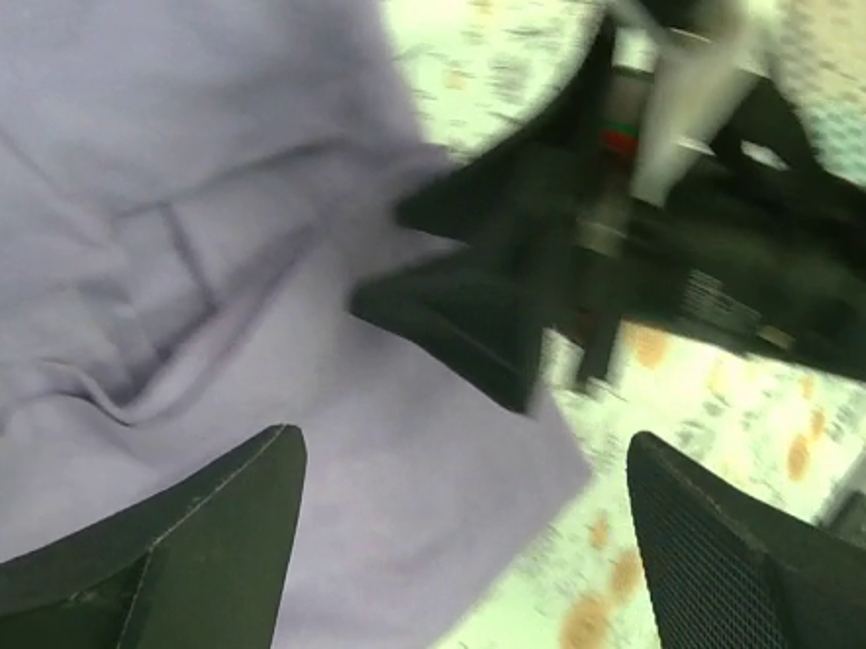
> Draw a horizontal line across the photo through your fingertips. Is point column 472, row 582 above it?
No.
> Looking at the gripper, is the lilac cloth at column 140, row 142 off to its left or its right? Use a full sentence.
To bring the tool in line with the lilac cloth at column 140, row 142, nudge it left.
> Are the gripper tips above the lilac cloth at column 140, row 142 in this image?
No.
